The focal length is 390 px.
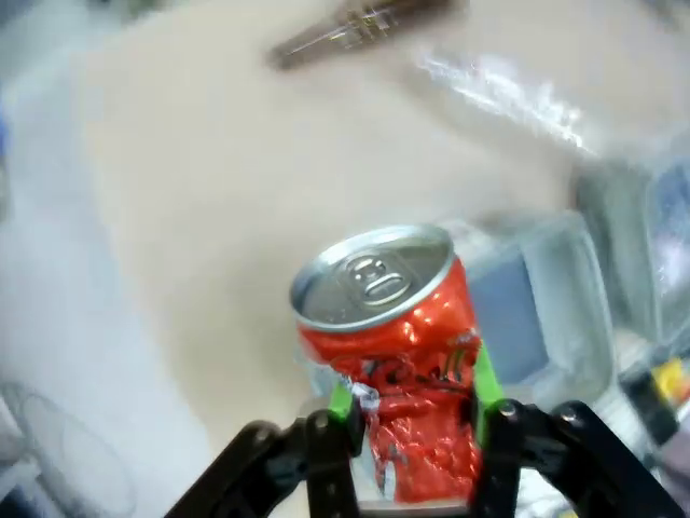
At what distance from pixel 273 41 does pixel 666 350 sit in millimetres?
880

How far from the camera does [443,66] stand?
14.29 inches

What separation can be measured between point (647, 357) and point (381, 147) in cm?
70.0

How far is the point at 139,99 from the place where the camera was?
32.1cm

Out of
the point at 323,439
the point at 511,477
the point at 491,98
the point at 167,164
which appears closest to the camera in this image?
the point at 511,477

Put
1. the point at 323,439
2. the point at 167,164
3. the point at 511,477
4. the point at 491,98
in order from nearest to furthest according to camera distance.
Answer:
the point at 511,477
the point at 323,439
the point at 167,164
the point at 491,98

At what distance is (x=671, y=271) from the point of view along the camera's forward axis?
37.6 centimetres

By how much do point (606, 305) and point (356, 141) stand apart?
0.969ft

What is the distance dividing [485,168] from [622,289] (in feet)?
0.672

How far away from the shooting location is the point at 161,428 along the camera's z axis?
1.298 feet

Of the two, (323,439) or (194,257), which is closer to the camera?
(323,439)

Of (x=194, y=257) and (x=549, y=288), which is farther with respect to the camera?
(x=549, y=288)

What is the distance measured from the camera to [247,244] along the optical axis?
35.2 cm

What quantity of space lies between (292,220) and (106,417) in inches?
13.04

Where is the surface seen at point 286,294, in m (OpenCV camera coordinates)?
(-0.055, 0.027, 0.362)

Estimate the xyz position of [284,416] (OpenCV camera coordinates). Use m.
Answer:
(-0.062, 0.153, 0.374)

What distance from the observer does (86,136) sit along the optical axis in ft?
1.037

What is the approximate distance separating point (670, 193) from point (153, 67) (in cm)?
67.4

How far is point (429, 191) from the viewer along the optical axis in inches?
14.66

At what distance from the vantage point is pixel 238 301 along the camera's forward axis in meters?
0.356

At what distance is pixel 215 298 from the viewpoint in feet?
1.156

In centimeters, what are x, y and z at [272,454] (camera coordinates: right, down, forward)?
(-1.9, 5.0, 9.5)
